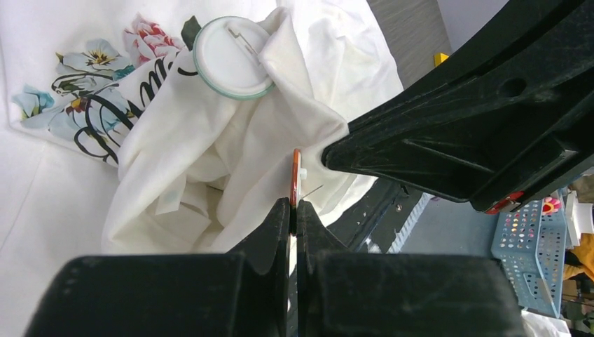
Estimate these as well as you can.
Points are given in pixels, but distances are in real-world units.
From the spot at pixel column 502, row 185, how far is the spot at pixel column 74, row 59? 26.1 centimeters
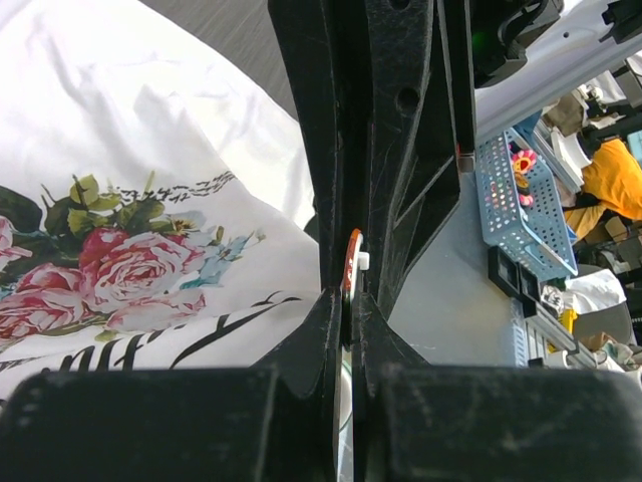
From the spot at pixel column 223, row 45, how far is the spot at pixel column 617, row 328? 135.8 centimeters
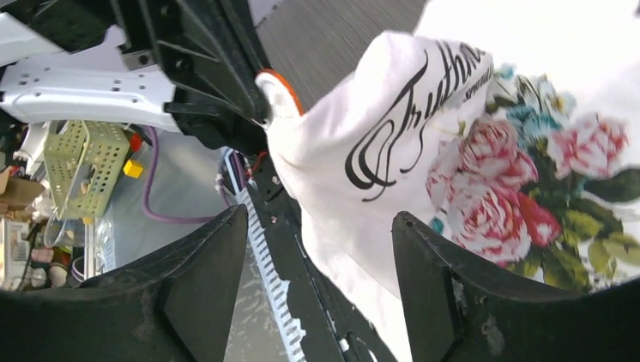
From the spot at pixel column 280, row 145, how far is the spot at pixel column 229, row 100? 4.9 centimeters
